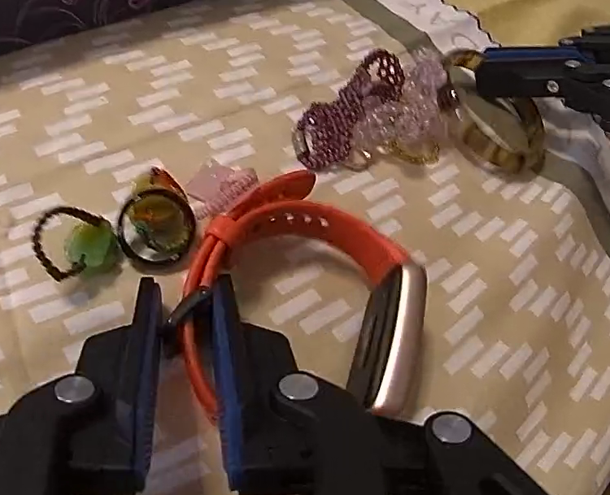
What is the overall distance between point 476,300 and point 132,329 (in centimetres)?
11.2

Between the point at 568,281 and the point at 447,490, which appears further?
the point at 568,281

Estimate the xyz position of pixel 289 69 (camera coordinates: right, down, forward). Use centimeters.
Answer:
(-0.5, -7.3, 19.9)

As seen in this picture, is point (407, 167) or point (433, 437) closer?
point (433, 437)

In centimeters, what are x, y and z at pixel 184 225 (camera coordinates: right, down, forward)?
(-3.4, -0.6, 14.0)

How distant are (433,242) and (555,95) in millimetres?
99

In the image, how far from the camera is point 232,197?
0.16m

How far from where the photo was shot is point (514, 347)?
15.4cm

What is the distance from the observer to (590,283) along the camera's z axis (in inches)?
7.09

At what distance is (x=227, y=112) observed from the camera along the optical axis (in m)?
0.18

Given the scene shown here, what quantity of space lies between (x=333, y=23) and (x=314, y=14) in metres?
0.01

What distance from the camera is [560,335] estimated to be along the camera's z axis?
162mm

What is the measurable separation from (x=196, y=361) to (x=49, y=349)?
0.126ft

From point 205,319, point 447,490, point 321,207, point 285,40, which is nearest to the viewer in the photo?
point 447,490

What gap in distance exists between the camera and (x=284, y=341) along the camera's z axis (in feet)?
0.33

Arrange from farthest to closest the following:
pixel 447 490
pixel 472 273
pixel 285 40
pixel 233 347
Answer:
pixel 285 40 > pixel 472 273 > pixel 233 347 > pixel 447 490

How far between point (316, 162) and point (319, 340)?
65 millimetres

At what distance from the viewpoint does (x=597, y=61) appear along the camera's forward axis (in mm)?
209

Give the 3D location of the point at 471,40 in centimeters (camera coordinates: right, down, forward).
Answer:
(9.9, -11.0, 25.6)

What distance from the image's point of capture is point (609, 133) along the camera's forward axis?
0.24m

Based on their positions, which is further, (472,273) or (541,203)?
(541,203)

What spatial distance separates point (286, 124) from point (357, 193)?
37mm

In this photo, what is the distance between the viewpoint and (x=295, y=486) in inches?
2.89
